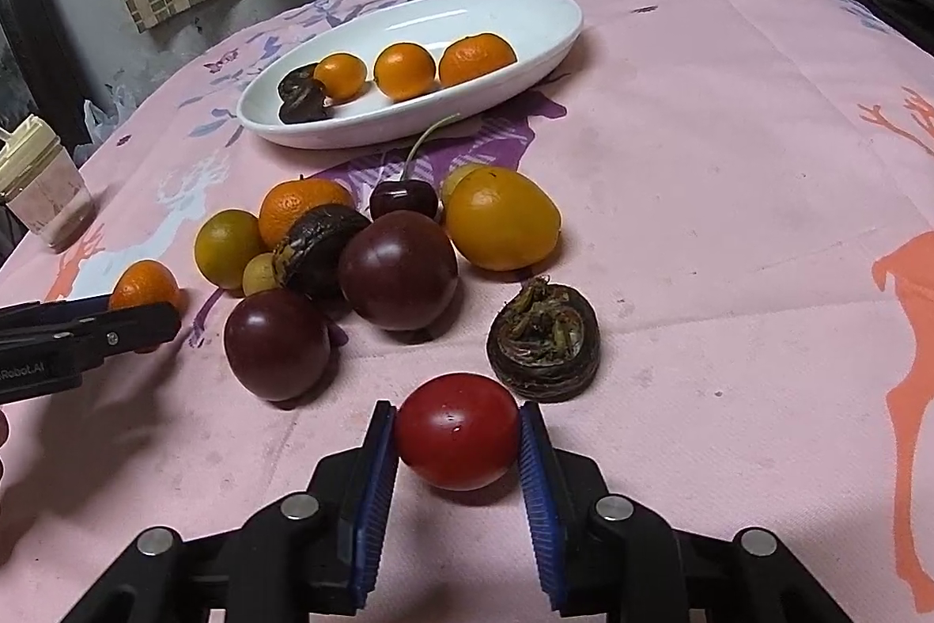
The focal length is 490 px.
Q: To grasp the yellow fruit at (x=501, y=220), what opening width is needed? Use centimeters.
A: 4.1 cm wide.
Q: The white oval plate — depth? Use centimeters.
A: Roughly 32.6 cm.
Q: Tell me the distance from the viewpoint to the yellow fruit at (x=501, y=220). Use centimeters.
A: The camera is 16.3 cm from the yellow fruit at (x=501, y=220).
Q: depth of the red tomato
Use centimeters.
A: The depth is 10.9 cm.
